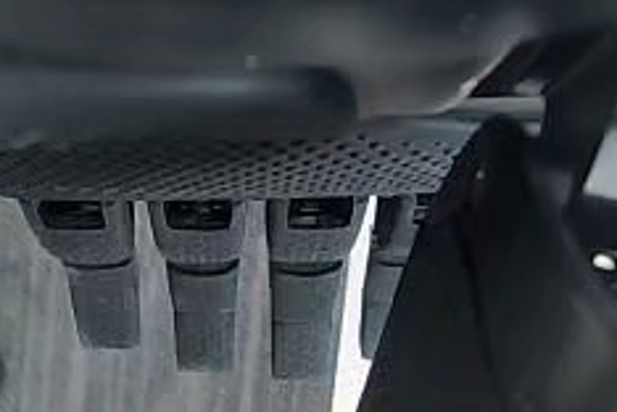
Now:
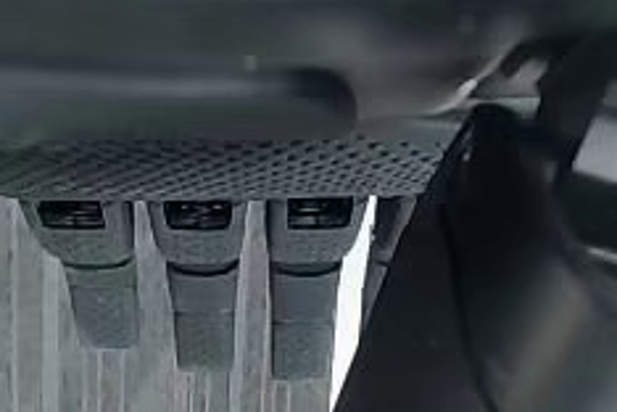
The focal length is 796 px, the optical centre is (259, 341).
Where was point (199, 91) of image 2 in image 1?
on the gripper
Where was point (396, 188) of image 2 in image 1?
on the gripper
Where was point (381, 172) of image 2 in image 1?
on the gripper
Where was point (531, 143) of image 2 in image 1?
on the gripper
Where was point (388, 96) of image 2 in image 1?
on the gripper
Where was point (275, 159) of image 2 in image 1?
on the gripper
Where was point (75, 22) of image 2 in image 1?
on the gripper
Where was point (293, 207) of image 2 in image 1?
on the gripper
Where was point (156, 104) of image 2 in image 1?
on the gripper
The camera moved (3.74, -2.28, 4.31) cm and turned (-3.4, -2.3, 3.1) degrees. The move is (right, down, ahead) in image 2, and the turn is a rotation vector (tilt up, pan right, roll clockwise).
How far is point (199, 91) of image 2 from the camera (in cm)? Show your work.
Match in image 1: it moves with the camera, so can't triangulate
Depth: about 6.5 cm
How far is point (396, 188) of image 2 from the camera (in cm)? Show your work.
Match in image 1: it moves with the camera, so can't triangulate
Depth: about 11.1 cm
